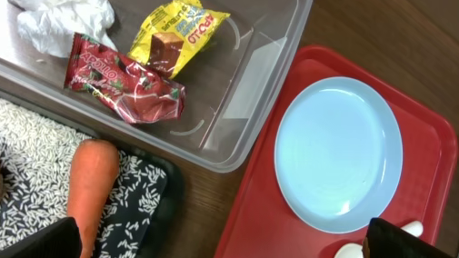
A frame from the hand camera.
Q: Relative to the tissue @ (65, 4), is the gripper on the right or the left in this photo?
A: Right
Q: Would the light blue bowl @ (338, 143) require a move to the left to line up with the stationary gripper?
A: Yep
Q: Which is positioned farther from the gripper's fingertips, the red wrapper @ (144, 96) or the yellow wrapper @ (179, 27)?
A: The yellow wrapper
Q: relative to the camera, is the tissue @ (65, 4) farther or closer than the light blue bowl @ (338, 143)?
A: Closer
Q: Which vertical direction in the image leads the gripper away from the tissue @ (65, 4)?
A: Down
